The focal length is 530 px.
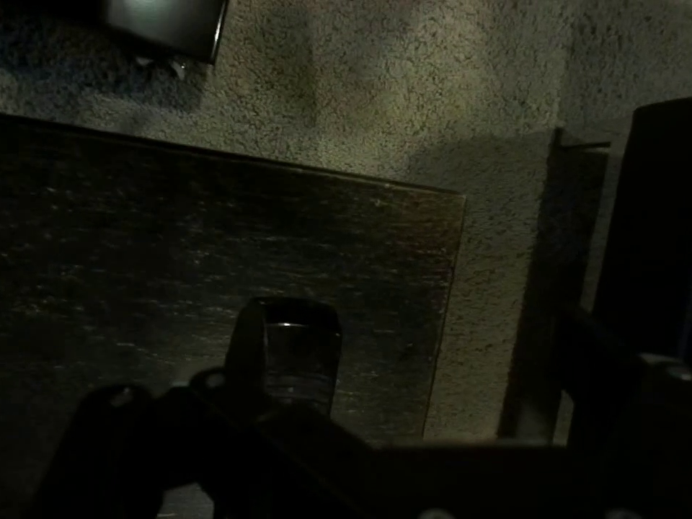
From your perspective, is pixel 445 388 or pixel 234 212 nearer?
pixel 234 212

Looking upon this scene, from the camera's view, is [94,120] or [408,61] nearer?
[94,120]

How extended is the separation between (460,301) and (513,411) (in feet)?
0.640

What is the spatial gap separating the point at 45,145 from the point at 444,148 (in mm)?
563

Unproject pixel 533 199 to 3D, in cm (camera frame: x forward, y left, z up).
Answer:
(77.2, -26.6, 8.6)

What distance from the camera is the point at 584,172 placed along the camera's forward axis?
2.578 ft

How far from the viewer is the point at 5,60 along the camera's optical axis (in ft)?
1.923

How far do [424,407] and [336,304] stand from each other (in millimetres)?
90

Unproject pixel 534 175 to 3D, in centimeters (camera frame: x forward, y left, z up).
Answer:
(76.8, -26.5, 11.9)

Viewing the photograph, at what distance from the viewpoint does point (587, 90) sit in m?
0.773

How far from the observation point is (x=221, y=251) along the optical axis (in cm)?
28.4

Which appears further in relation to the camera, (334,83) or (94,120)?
(334,83)

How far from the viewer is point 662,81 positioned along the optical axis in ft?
2.628

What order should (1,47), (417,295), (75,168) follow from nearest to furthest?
1. (75,168)
2. (417,295)
3. (1,47)

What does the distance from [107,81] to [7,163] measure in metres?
0.419

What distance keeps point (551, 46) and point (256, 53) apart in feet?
1.332

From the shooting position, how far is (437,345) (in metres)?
0.330

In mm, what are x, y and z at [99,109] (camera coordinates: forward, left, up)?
(619, 296, 181)

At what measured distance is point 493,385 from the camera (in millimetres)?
797

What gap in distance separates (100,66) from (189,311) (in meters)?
0.465

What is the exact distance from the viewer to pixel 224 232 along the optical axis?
0.283 m

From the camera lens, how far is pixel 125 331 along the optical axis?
0.277 meters

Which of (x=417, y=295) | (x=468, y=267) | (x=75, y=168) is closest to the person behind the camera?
(x=75, y=168)
